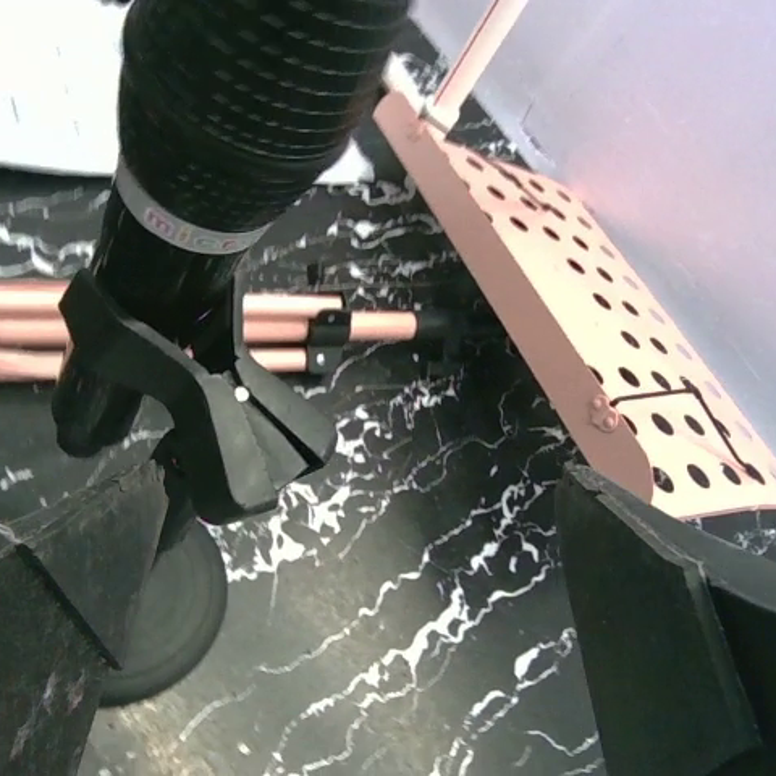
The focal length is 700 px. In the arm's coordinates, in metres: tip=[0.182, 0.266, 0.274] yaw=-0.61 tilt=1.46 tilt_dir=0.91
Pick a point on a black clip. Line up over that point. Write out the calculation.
Black clip: at (189, 396)
Going straight down, the gripper lands at: (152, 689)
Error right in the picture ≈ -0.032 m, ignoring height (the point only appears right of the landing spot because of the viewpoint)
Error up in the picture ≈ 0.030 m
Picture right, in the arm's axes = (cos(yaw), sin(yaw)) = (cos(-0.61), sin(-0.61)) = (0.820, -0.573)
Picture up, in the arm's axes = (-sin(yaw), cos(yaw)) = (0.573, 0.820)
Move = error right × picture right + error up × picture up = -0.032 × (0.820, -0.573) + 0.030 × (0.573, 0.820) = (-0.009, 0.043) m
Target = tip + move = (0.182, 0.266) + (-0.009, 0.043) = (0.173, 0.309) m
Length of the move = √((-0.009)² + 0.043²) = 0.044 m
Lined up already (within 0.02 m)? 0.044 ≥ 0.02, so no
